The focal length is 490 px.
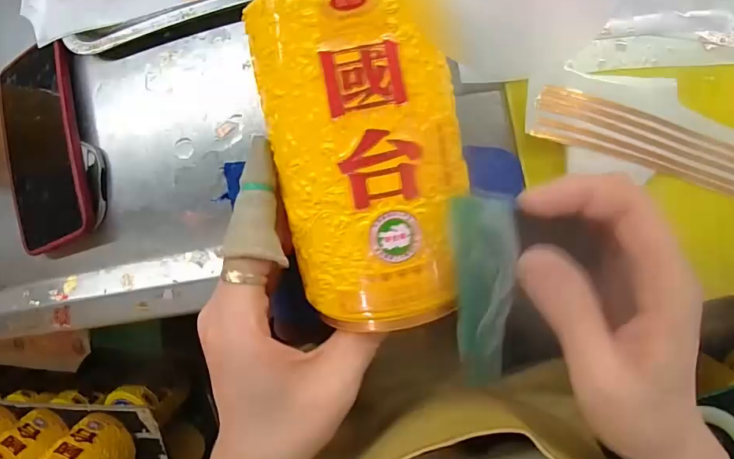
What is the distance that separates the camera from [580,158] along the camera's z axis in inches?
11.56

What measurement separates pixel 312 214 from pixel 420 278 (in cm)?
5.2

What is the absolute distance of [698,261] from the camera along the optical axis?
298 millimetres

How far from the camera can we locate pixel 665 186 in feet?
0.963

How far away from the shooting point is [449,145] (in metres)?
0.200

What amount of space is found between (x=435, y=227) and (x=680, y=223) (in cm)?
22.0

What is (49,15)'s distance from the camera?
30.3 centimetres

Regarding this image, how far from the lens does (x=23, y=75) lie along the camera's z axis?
313 millimetres

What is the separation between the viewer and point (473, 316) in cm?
19.9

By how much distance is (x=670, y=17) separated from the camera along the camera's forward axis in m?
0.287

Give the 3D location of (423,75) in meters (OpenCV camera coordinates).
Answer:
(0.023, -0.062, 0.187)

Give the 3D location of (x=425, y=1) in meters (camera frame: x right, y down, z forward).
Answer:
(0.039, -0.154, 0.299)

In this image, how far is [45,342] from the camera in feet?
1.987

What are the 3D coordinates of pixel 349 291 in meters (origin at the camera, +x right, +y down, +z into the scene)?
(-0.007, 0.026, 0.204)
